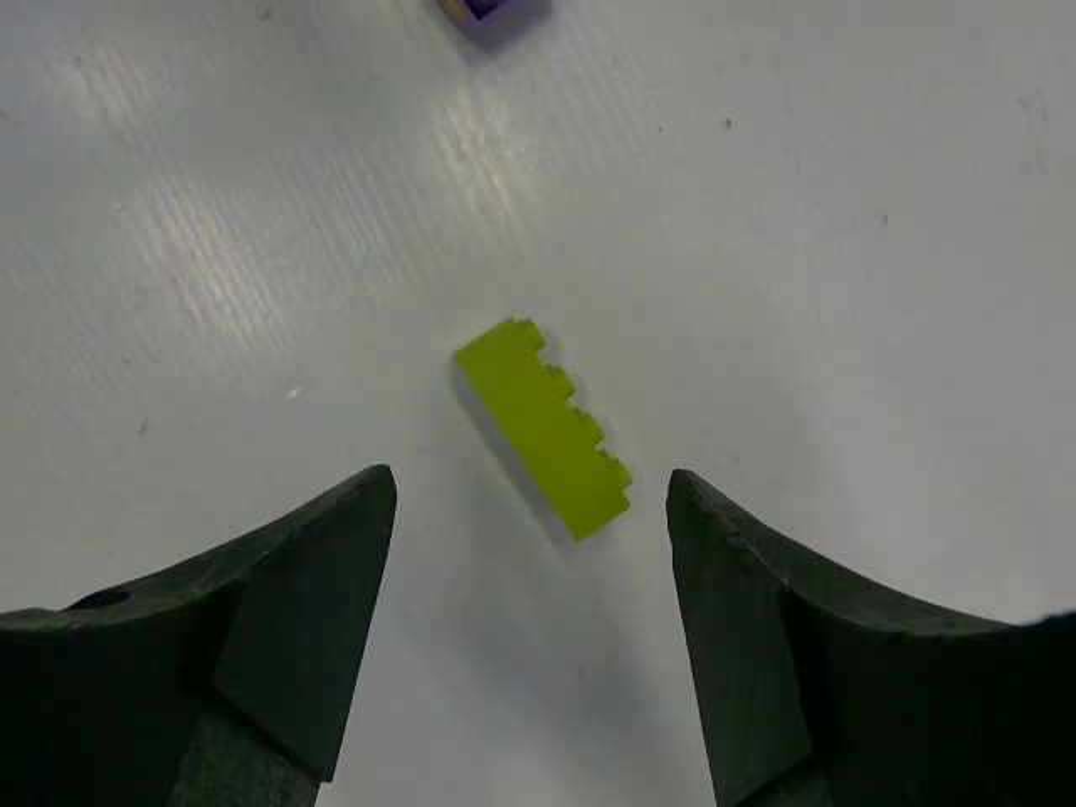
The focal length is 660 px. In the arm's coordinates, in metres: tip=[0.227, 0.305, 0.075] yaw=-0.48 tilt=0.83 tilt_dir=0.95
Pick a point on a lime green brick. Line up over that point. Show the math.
Lime green brick: at (543, 429)
Spot straight below the gripper: (516, 461)
Gap right in the image ≈ 0.007 m
Gap up in the image ≈ 0.008 m
Image right, in the arm's axes = (cos(yaw), sin(yaw)) = (cos(-0.48), sin(-0.48)) = (0.887, -0.462)
Image up, in the arm's axes = (-sin(yaw), cos(yaw)) = (0.462, 0.887)
Move = gap right × image right + gap up × image up = 0.007 × (0.887, -0.462) + 0.008 × (0.462, 0.887) = (0.010, 0.004) m
Target = tip + move = (0.227, 0.305) + (0.010, 0.004) = (0.237, 0.309) m
Distance to move = √(0.010² + 0.004²) = 0.011 m
Lined up before moving (within 0.02 m)? 0.011 < 0.02, so yes
